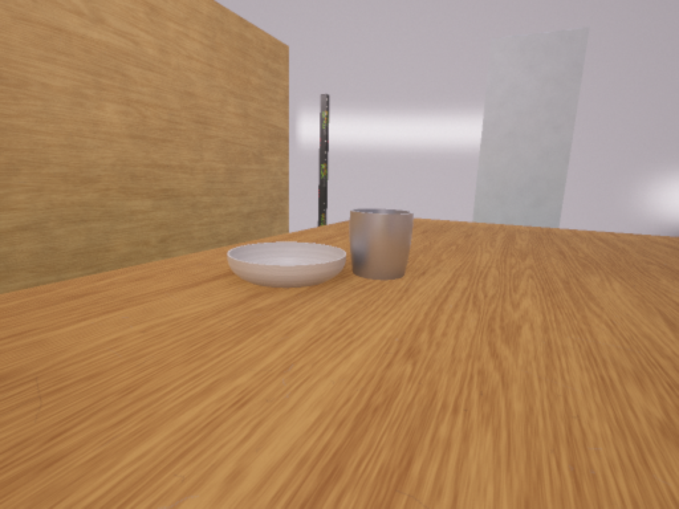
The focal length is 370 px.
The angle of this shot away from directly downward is 78 degrees.
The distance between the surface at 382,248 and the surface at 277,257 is 144 mm.
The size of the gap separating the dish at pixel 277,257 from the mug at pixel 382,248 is 8 mm.
